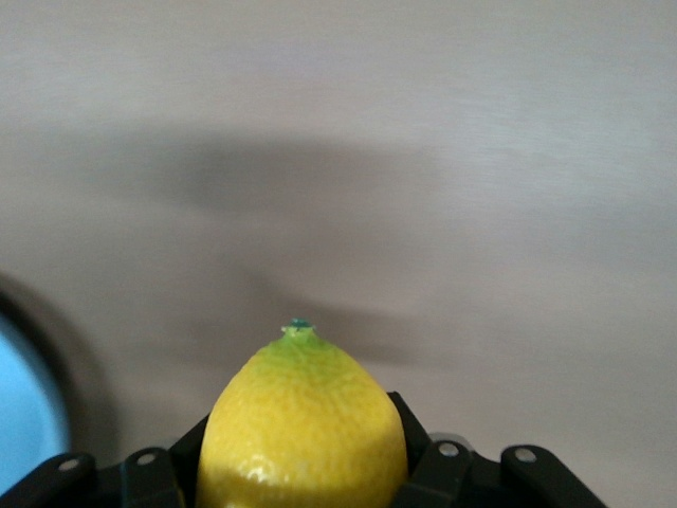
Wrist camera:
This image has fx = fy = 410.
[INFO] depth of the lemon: 9.9 centimetres.
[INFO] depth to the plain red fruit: No plain red fruit visible.
